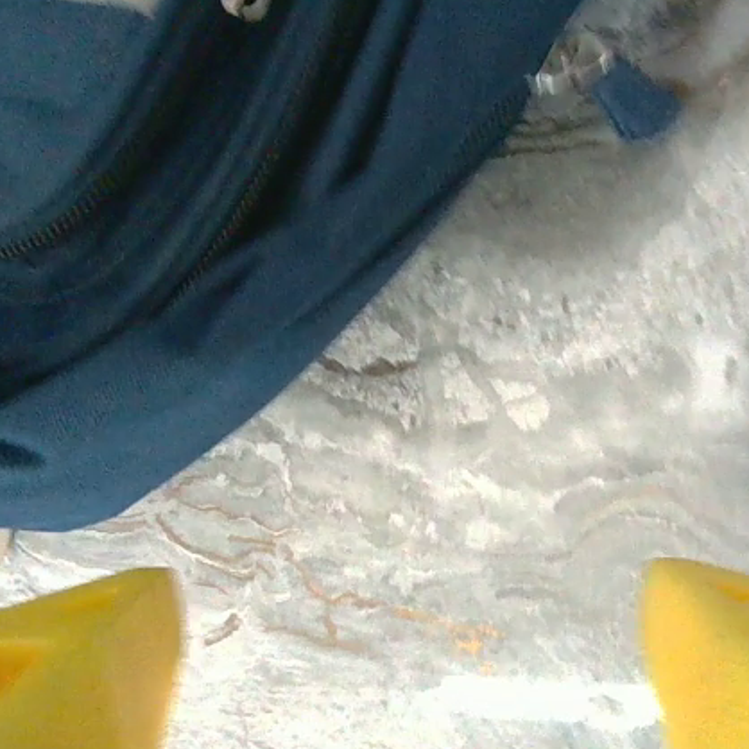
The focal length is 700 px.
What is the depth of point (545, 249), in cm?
17.3
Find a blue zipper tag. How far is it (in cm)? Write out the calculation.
Pixel: (638, 103)
Endpoints: (601, 77), (666, 127)
Size in pixels = √((666 - 601)² + (127 - 77)²) = 82 px
Actual size ≈ 1.8 cm
Distance = focal length · actual size / size in pixels = 700 · 1.8 / 82 = 15.4 cm
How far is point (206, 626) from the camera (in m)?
0.255
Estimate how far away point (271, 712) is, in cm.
23.9
